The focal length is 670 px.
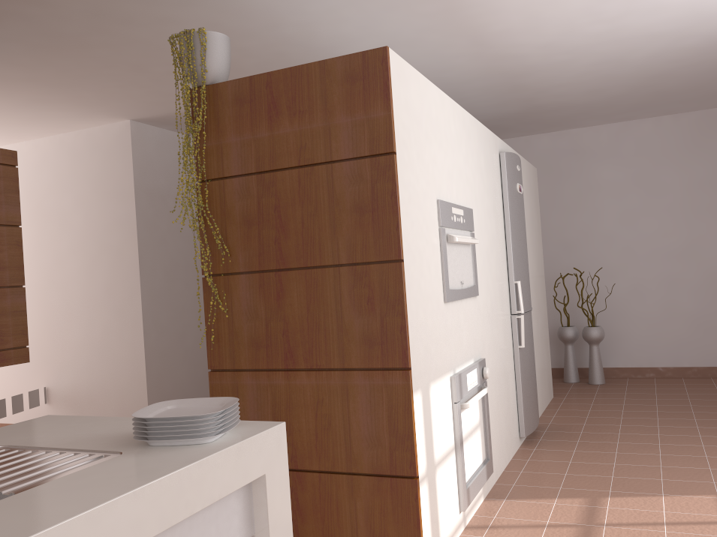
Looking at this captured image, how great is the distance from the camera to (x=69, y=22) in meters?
3.25

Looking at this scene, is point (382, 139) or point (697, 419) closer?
point (382, 139)

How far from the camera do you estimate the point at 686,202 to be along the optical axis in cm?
632

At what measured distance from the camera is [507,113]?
5.84 m

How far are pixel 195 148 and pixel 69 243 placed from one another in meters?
3.10

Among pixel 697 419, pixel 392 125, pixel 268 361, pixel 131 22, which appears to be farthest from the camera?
pixel 697 419

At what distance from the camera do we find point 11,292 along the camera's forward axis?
3.65m

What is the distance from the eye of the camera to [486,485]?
134 inches

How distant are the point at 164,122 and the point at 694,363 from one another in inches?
206

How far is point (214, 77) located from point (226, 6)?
0.62 meters

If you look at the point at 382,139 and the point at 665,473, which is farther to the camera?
the point at 665,473

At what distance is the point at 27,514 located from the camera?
108 centimetres

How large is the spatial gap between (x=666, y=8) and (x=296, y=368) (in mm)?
2827

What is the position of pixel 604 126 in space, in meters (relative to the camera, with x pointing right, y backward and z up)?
(2.42, -6.60, 1.40)

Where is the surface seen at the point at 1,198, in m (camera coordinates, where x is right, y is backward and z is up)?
(-1.96, -3.64, 0.39)

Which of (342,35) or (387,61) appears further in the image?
(342,35)

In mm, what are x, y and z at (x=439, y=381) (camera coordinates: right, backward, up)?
(338, -2782, -471)

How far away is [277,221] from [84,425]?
115 cm

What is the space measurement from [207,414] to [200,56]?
5.87 feet

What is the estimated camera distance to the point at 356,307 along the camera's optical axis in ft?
8.30

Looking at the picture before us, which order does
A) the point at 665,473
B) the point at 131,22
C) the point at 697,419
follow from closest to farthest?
the point at 131,22 → the point at 665,473 → the point at 697,419

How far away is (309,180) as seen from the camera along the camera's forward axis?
102 inches

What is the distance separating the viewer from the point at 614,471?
12.0 ft
